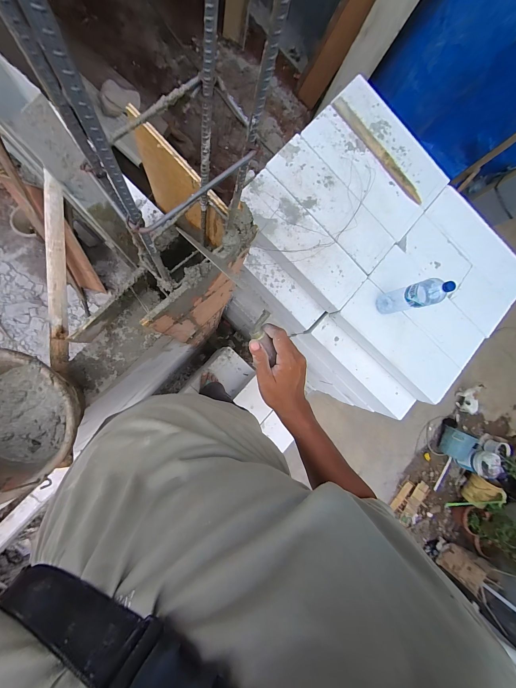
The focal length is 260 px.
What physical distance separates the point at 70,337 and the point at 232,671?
0.542 m

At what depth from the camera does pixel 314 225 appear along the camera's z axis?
1031 millimetres

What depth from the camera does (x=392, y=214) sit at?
1.067 meters

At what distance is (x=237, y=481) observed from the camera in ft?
0.910

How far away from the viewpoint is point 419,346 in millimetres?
1072

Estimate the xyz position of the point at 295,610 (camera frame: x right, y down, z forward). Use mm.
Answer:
(25, 179, 174)

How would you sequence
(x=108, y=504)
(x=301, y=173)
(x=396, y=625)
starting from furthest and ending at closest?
(x=301, y=173) > (x=108, y=504) > (x=396, y=625)

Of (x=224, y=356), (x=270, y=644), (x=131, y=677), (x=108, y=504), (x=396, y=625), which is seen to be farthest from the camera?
(x=224, y=356)

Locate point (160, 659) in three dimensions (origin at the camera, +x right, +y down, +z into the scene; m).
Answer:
(-0.054, 0.173, 0.143)

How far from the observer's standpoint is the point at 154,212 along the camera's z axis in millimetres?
612

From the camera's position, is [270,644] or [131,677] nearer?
[131,677]

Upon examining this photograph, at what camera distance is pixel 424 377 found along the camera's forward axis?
1.108 m

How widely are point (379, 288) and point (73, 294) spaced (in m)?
2.122

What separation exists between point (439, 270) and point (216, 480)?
120.5cm

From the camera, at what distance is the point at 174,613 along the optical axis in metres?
0.168

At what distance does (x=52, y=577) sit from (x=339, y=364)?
1.121m

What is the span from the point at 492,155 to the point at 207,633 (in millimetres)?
2967

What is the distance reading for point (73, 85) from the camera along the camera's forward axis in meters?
0.112

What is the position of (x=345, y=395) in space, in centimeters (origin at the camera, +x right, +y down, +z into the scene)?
(51.6, 30.2, 152.7)

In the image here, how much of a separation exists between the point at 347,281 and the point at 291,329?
0.382m

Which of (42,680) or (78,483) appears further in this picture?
(78,483)

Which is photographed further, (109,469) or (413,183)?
(413,183)

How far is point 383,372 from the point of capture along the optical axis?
1161 mm
